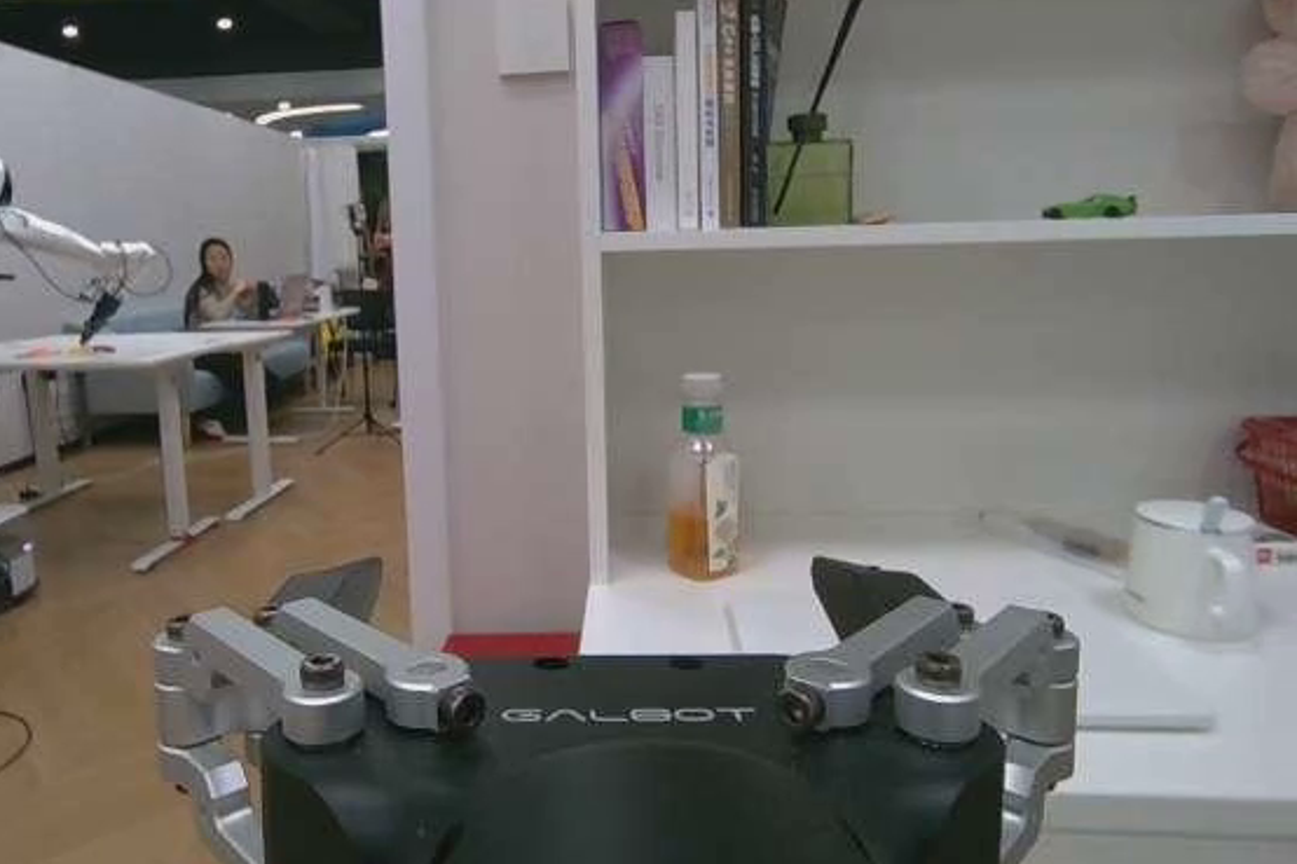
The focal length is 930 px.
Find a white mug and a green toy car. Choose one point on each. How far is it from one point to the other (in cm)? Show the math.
White mug: pixel (1190, 574), depth: about 73.7 cm
Green toy car: pixel (1101, 204), depth: about 88.2 cm
Difference in the image plane: about 32.4 cm
Depth difference = 88.2 - 73.7 = 14.5 cm
Straight-line distance = sqrt(difference in the image plane^2 + depth difference^2) = sqrt(32.4^2 + 14.5^2) = 35.5 cm
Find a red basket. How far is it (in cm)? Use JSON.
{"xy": [1263, 443], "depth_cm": 99.1}
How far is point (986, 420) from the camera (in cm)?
108.2
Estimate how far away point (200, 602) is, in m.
2.742
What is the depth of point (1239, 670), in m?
0.694
